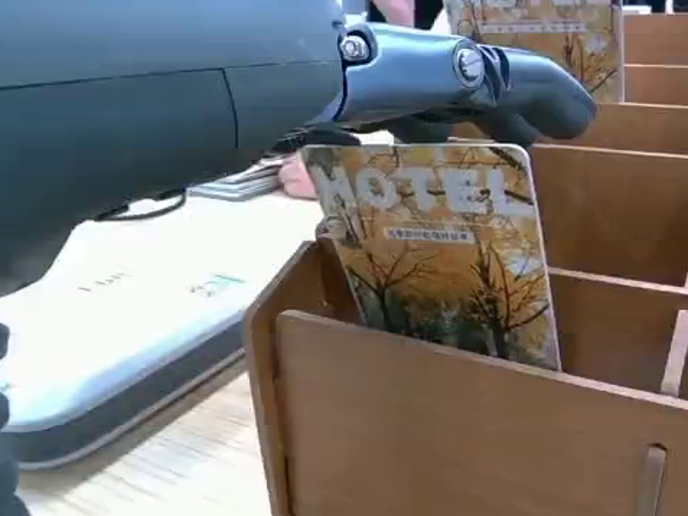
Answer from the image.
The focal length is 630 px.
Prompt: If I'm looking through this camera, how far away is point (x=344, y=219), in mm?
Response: approx. 149 mm

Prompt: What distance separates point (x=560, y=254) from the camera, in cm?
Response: approx. 19.2 cm

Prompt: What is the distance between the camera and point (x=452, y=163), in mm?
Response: approx. 119 mm

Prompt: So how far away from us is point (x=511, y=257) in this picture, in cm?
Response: approx. 12.6 cm

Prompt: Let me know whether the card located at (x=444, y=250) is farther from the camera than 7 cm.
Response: yep

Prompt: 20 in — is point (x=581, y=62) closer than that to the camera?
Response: yep

